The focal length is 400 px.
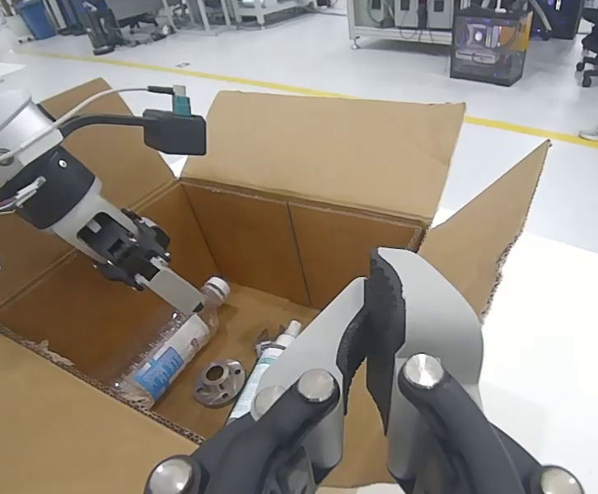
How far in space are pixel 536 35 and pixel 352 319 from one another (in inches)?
157.32

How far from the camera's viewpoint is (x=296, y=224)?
0.429 m

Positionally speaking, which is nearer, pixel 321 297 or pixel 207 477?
pixel 207 477

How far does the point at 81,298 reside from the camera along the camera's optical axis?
0.418m

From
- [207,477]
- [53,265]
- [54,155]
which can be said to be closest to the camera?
[207,477]

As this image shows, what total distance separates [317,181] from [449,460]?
34.5 centimetres

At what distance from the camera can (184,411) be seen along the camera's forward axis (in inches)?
16.00

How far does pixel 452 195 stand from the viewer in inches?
63.53

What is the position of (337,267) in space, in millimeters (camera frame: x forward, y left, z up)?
(430, -39, -22)

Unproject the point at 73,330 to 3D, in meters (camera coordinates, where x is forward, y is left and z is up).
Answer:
(0.419, 0.220, -0.082)

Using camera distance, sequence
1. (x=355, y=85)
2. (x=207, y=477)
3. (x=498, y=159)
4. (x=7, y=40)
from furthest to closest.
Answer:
(x=7, y=40)
(x=355, y=85)
(x=498, y=159)
(x=207, y=477)

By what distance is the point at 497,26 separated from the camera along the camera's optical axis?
2.397m

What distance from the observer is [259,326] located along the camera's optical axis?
0.485 m

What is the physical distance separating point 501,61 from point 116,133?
2.738 metres

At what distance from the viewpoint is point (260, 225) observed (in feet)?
1.505

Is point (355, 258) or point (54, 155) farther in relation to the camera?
point (355, 258)

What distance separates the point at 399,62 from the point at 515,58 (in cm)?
96.6

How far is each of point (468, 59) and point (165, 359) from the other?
288.5 cm

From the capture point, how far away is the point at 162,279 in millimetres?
325

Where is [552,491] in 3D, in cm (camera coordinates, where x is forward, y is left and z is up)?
(5.6, -4.2, -4.2)

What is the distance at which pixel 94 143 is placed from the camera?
407mm

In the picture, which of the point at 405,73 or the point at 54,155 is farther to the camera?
the point at 405,73

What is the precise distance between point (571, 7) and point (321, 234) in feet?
12.581
